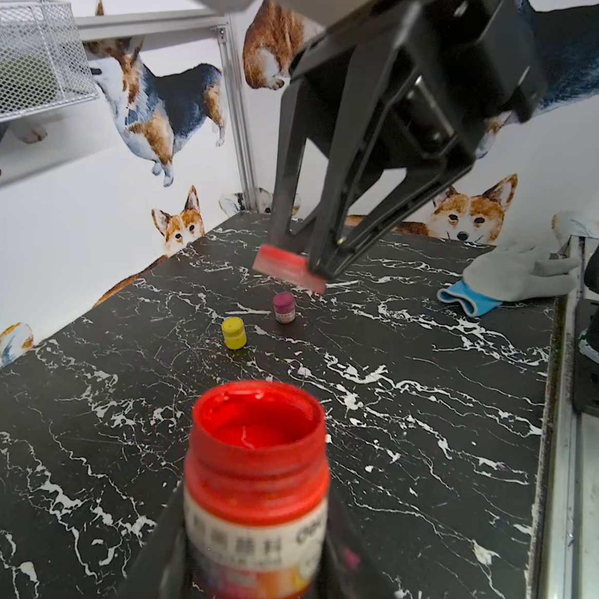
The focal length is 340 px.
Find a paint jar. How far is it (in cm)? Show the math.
Location: (254, 460)
Endpoints: (184, 495), (327, 495)
Size in the image = 327 - 184 = 143 px
Physical size ≈ 2.9 cm
Depth = focal length · physical size / size in the image = 340 · 2.9 / 143 = 6.9 cm
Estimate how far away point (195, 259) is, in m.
0.767
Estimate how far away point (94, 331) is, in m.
0.610
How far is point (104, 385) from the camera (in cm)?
49.7
